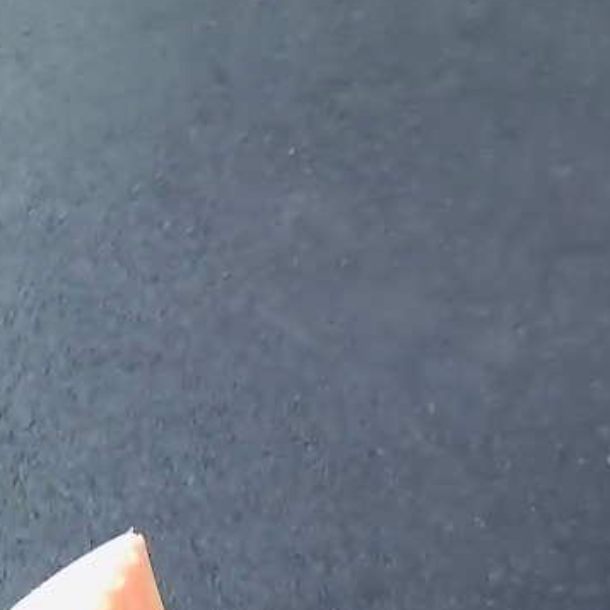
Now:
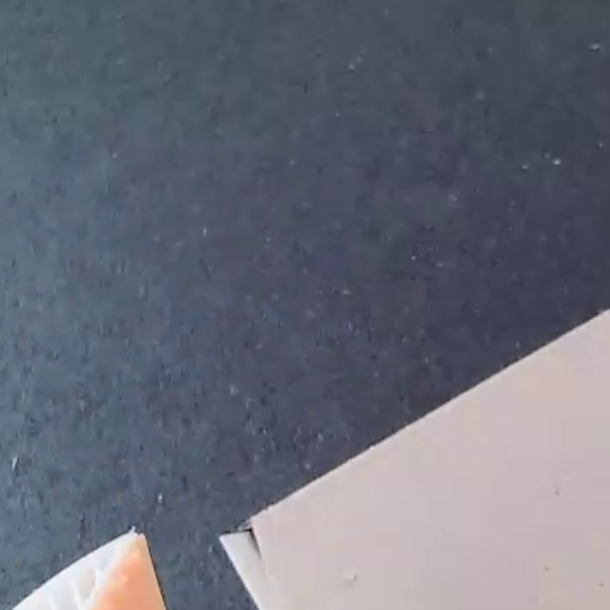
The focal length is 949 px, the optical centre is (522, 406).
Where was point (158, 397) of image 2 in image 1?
[529, 608]
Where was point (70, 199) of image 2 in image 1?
[459, 363]
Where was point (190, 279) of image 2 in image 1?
[586, 503]
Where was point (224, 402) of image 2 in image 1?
out of view
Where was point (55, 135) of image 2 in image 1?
[446, 281]
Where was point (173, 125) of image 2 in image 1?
[588, 332]
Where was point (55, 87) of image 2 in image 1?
[450, 224]
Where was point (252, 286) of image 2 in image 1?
out of view
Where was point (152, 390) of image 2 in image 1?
[524, 600]
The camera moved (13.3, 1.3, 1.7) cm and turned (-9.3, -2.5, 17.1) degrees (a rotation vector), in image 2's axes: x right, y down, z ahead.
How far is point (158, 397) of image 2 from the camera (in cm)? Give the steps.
Match in image 1: (529, 608)
Lens distortion: too large to triangulate
Estimated depth: about 26.2 cm
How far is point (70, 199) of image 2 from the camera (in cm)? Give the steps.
Match in image 1: (459, 363)
Lens distortion: too large to triangulate
Estimated depth: about 27.3 cm
